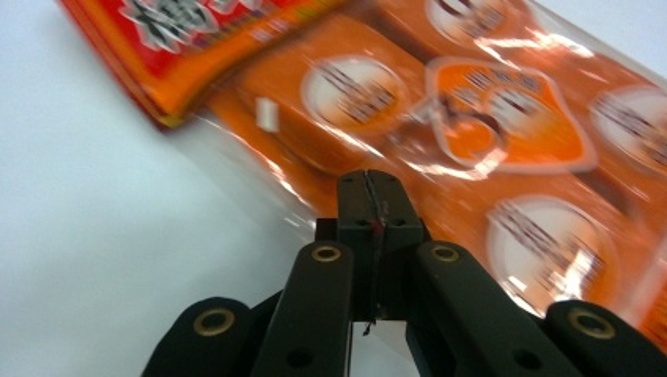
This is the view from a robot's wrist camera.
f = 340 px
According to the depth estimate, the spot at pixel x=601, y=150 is 12.8 cm from the camera.
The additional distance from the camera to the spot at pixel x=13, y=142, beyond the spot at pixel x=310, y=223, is 2.4 cm.
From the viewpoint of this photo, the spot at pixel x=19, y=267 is 11.2 cm away.
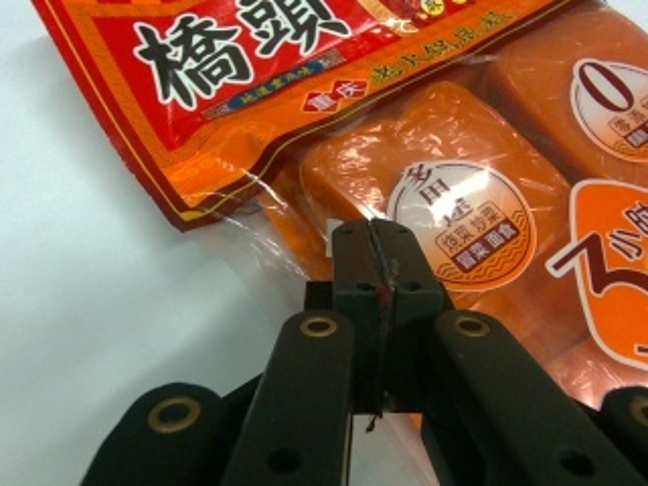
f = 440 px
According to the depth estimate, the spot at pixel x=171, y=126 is 11.9 cm from the camera.
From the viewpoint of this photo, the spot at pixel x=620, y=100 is 10.7 cm away.
